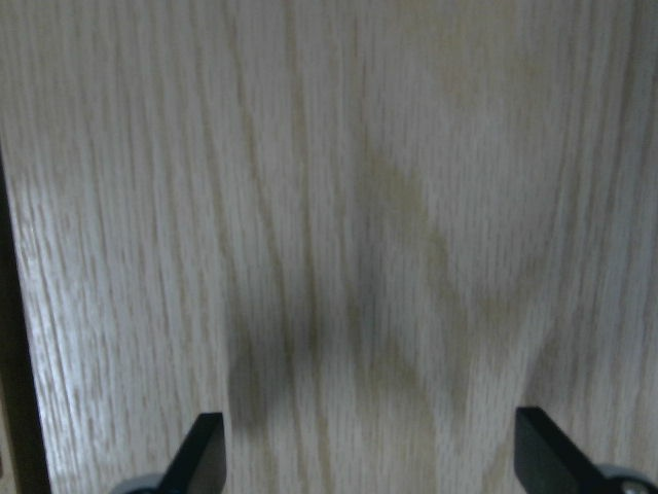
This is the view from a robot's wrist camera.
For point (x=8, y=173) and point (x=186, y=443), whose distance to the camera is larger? Point (x=8, y=173)
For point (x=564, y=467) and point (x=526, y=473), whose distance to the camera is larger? Point (x=526, y=473)
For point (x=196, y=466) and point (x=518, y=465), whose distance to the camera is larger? Point (x=518, y=465)
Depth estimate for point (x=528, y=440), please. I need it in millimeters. 134 mm
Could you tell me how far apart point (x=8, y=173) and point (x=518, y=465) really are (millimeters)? 184 mm
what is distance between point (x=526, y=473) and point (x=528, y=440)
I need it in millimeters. 11 mm
